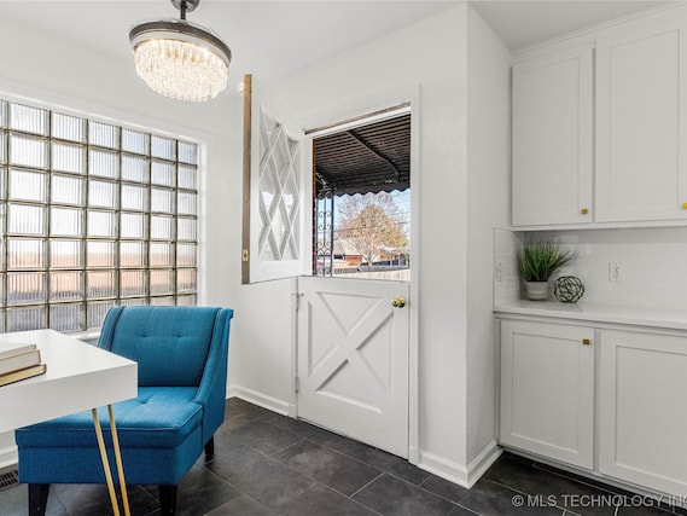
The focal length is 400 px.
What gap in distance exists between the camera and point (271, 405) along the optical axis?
324 cm

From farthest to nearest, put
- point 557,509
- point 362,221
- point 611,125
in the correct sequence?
point 362,221 → point 611,125 → point 557,509

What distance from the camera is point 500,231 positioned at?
2584 mm

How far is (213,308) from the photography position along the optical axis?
8.13 feet

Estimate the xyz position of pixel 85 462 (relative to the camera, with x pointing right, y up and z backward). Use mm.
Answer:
(-1155, -912, -1800)

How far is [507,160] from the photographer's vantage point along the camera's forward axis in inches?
105

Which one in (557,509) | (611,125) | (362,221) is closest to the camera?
(557,509)

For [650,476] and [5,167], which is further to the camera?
[5,167]

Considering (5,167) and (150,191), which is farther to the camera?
(150,191)

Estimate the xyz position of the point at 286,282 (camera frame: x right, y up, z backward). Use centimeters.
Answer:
(-44, -19, -312)

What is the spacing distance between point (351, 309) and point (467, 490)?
4.06 feet

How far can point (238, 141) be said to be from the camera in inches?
139

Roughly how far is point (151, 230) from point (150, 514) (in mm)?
1922

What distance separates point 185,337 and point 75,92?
1.75 m

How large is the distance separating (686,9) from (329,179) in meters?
2.33

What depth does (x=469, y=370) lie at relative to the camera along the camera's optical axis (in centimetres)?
224

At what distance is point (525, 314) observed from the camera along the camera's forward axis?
2.39 metres

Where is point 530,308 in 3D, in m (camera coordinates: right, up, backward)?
(1.12, -0.30, -2.40)

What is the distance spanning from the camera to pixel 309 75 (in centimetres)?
298

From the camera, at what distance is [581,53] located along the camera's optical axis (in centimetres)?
241

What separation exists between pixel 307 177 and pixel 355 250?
0.69 m

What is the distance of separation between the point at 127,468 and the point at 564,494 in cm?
217

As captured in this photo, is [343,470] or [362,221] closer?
[343,470]
